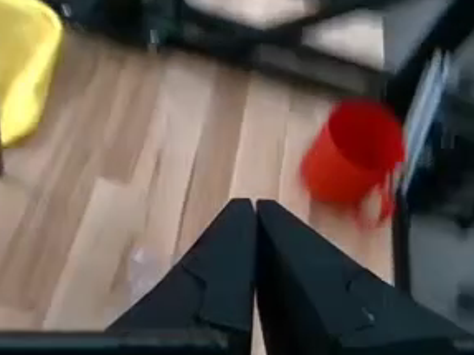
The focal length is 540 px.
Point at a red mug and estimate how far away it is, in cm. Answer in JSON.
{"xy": [344, 169], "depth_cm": 51.1}
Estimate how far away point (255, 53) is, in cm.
67.0
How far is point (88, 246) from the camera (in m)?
0.48
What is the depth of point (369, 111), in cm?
54.3
